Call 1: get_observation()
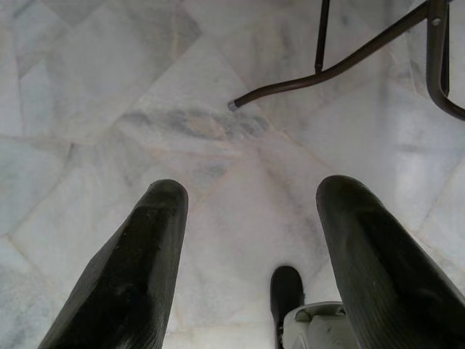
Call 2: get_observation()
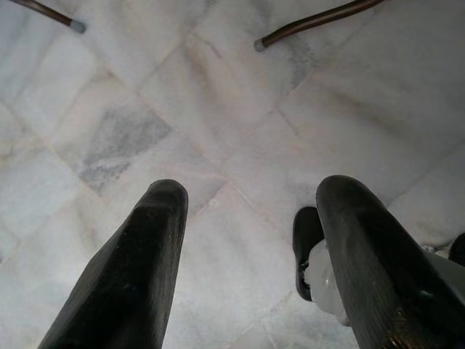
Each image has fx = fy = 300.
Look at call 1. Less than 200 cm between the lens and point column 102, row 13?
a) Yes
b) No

a)

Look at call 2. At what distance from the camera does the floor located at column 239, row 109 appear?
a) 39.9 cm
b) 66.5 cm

b)

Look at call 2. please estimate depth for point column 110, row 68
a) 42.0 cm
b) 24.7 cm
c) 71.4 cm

c)

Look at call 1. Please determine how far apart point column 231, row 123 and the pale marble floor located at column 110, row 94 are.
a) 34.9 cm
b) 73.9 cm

a)

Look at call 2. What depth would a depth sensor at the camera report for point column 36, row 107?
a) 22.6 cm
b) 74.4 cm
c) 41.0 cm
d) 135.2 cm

b)

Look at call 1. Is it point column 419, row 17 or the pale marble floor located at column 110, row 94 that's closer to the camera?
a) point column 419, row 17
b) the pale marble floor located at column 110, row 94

a)

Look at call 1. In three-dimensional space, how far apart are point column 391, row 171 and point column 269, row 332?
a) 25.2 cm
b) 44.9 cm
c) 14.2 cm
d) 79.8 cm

b)

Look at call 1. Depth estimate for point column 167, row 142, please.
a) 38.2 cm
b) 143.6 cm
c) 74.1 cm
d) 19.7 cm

c)

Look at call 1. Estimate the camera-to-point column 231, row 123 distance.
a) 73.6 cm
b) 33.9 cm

a)

